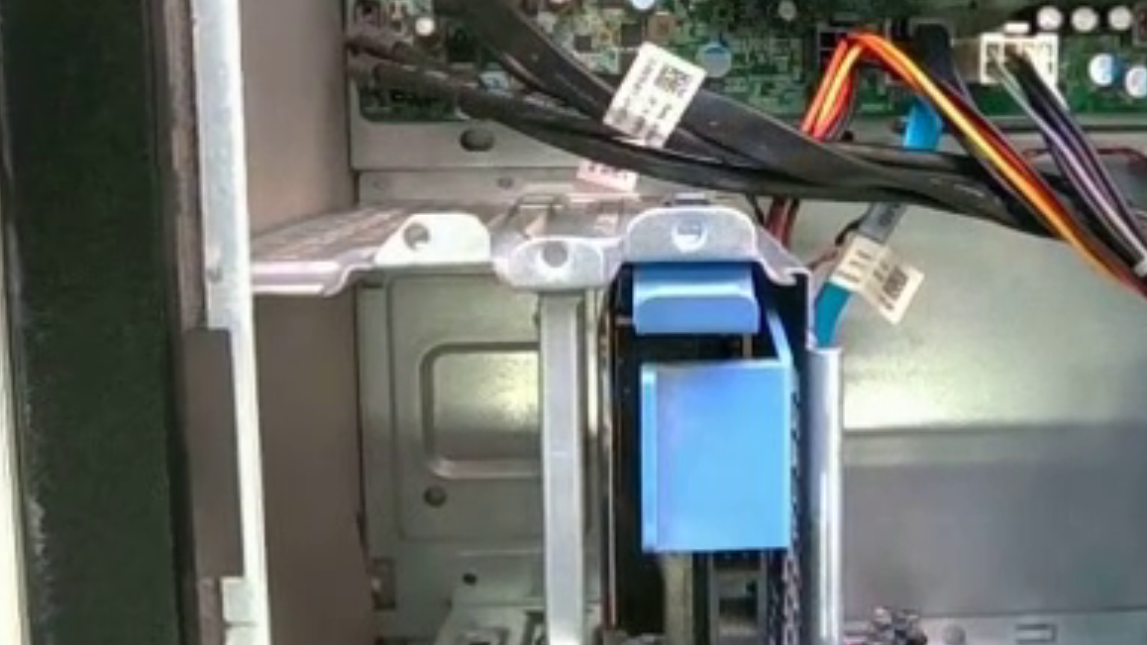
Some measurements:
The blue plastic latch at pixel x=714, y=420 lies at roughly 16 centimetres from the camera.
